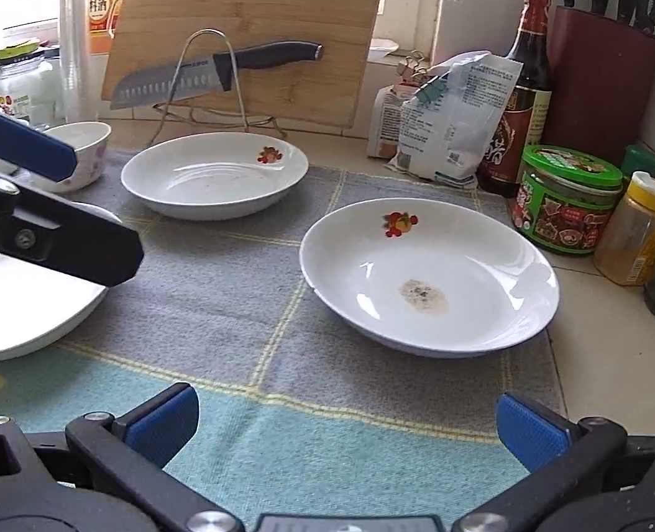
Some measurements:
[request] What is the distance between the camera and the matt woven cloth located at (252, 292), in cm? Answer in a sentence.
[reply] From where the picture was taken, the matt woven cloth located at (252, 292) is about 32.3cm away.
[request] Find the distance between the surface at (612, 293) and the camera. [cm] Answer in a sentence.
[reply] The camera sees the surface at (612, 293) at a depth of 35.2cm.
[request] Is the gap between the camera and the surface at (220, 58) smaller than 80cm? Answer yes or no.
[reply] yes
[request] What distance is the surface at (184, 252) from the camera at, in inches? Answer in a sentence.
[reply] The camera sees the surface at (184, 252) at a depth of 14.2in.
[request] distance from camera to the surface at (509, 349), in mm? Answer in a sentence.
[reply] The estimated depth of the surface at (509, 349) from the camera is 287mm.
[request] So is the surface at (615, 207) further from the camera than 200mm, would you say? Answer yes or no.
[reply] yes
